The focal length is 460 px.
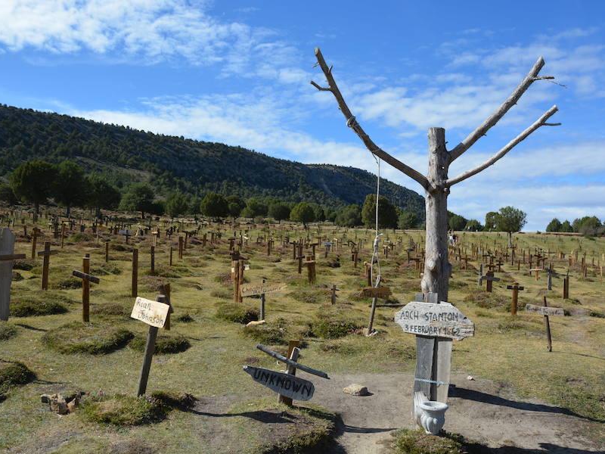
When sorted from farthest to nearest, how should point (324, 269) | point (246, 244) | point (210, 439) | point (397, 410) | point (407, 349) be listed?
1. point (246, 244)
2. point (324, 269)
3. point (407, 349)
4. point (397, 410)
5. point (210, 439)

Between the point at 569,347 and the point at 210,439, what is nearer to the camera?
the point at 210,439

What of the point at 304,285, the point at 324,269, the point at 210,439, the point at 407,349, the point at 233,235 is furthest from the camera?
the point at 233,235

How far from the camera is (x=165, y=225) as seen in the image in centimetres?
6484

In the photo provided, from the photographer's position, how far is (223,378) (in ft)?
36.0

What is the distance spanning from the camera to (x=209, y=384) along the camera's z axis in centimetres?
1051

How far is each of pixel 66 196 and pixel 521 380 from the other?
72.5 m

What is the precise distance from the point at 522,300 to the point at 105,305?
66.3ft

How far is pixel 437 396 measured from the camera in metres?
8.20

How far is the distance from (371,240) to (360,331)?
52.9 metres

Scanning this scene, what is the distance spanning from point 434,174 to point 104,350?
30.5 ft

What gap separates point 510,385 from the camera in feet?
36.4

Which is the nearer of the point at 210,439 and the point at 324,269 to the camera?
the point at 210,439

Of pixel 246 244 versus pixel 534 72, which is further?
pixel 246 244

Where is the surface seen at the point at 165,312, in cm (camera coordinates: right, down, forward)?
(-246, 154, 840)

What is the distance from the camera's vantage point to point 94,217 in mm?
73026

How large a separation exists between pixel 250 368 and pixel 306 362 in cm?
479

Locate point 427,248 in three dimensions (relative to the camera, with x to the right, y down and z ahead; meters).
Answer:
(2.45, 0.42, 8.98)

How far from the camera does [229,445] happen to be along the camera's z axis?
7368 millimetres

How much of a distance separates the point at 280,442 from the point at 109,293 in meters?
14.7

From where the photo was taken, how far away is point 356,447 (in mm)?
7956

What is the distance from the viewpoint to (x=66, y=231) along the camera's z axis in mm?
43840

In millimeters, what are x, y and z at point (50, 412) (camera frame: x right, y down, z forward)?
(-4507, 3309, 8372)
